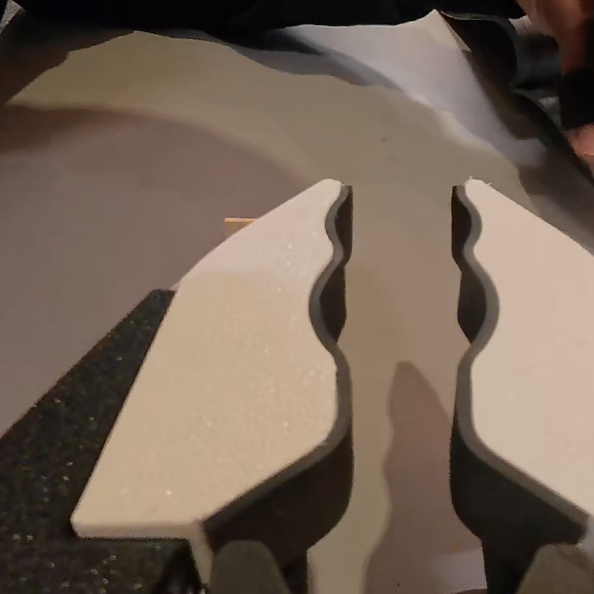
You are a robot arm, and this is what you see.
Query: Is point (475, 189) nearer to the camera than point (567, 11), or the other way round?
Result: Point (475, 189)
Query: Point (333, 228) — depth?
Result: 11.1 cm
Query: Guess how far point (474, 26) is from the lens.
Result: 38.4 cm
